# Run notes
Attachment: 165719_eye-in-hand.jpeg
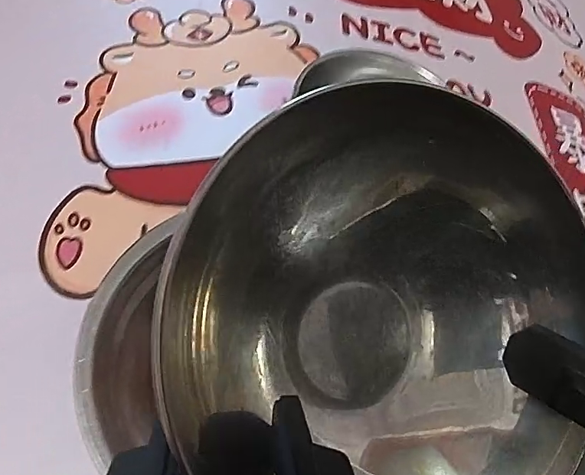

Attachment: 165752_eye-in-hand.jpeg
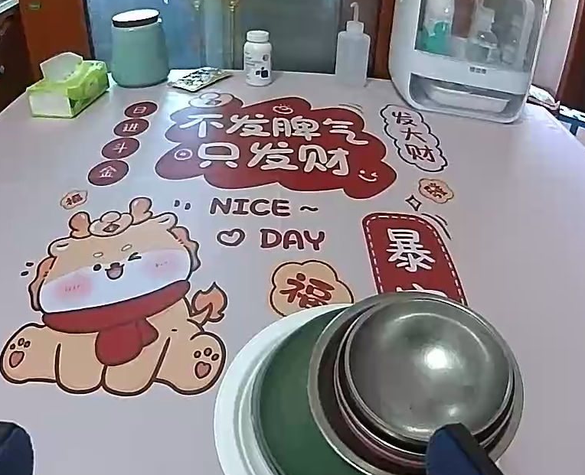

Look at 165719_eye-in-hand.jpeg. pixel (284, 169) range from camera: 119 millimeters
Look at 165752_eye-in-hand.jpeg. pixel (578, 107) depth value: 2956 millimeters
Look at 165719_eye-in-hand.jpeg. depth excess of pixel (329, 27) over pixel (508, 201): 231 millimeters
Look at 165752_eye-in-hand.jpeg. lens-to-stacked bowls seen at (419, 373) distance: 279 millimeters
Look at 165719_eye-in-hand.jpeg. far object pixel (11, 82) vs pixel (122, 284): Pixel (11, 82)
